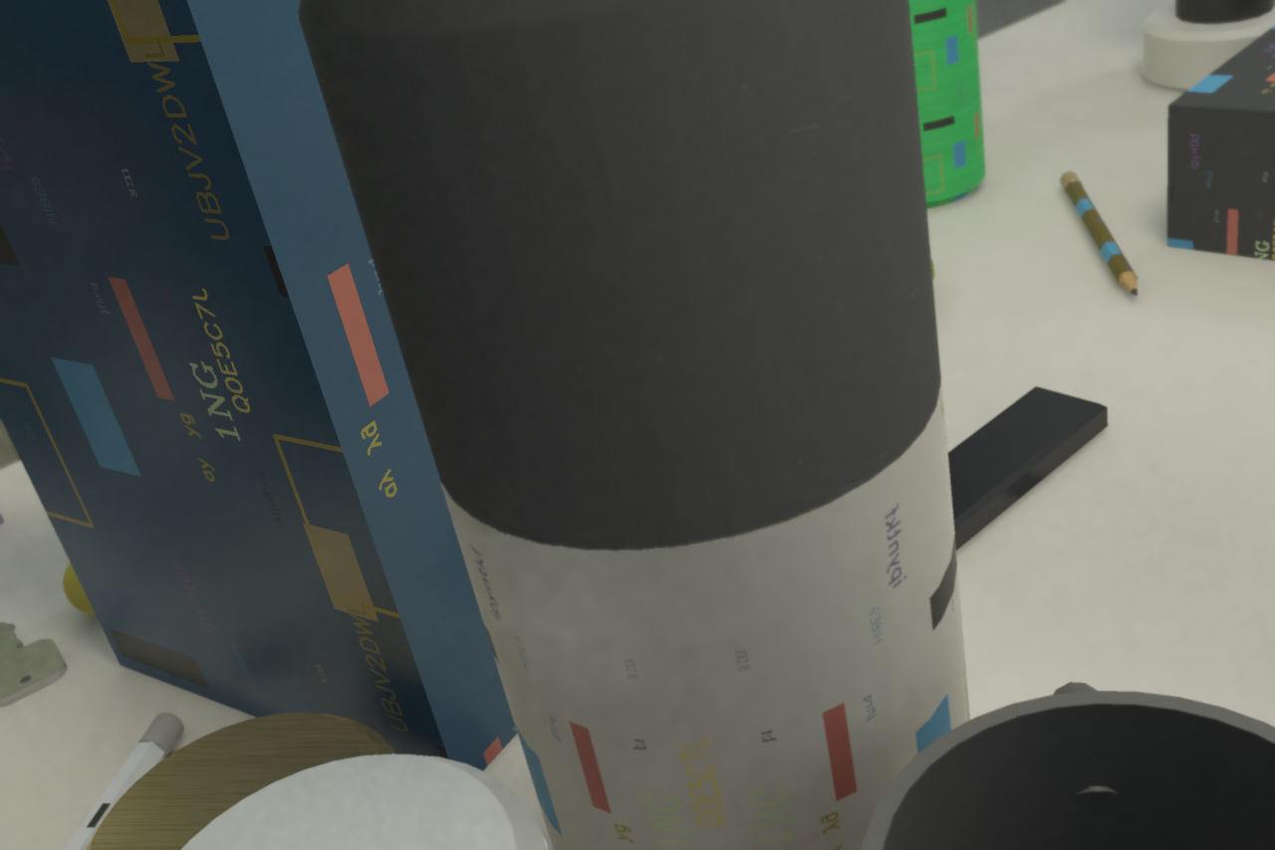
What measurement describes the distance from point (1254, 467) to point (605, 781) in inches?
12.13

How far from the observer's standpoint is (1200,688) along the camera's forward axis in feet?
1.19

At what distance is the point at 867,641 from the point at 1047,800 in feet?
0.14

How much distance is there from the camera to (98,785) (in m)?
0.41

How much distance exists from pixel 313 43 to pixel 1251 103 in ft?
1.57

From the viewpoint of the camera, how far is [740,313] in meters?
0.18

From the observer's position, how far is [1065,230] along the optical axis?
0.64 metres

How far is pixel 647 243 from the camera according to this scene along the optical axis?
0.563ft

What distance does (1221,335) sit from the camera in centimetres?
52.3

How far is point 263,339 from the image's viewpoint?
12.53 inches

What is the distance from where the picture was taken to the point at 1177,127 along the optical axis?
569 millimetres

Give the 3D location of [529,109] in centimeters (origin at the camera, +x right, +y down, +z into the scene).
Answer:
(-1.3, -3.9, 16.4)

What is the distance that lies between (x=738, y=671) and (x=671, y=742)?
0.72 inches

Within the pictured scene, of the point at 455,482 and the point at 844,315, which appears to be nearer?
the point at 844,315

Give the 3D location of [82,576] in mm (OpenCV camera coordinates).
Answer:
(-186, 51, 447)

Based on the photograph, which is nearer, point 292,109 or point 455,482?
point 455,482

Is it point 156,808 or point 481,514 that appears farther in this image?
point 156,808
